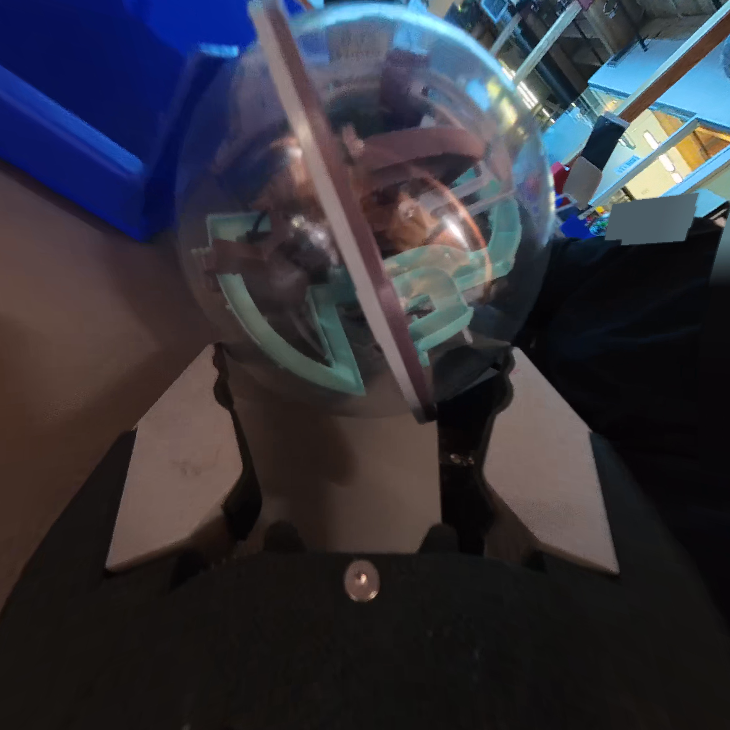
Q1. Camera-to-point at (435, 424) range?
A1. Its depth is about 24.0 cm.

Q2. Camera-to-point at (74, 519) range?
A2. Its depth is about 6.2 cm.

Q3. Camera-to-point at (588, 157) range?
A3. Its depth is about 204.2 cm.

Q4. Camera-to-point at (214, 543) range?
A4. Its depth is about 6.4 cm.

Q5. Camera-to-point at (141, 43) range?
A5. Its depth is about 28.4 cm.

